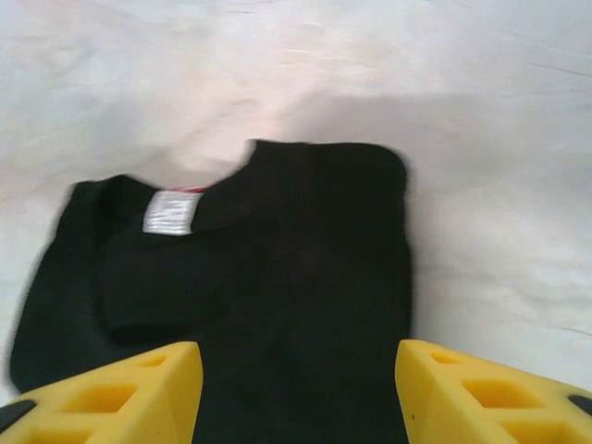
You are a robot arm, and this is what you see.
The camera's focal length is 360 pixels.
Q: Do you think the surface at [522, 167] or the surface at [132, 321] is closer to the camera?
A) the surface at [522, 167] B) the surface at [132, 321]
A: A
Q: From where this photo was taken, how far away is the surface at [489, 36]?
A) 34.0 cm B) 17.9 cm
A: B
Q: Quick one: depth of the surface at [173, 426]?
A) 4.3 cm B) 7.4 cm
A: B
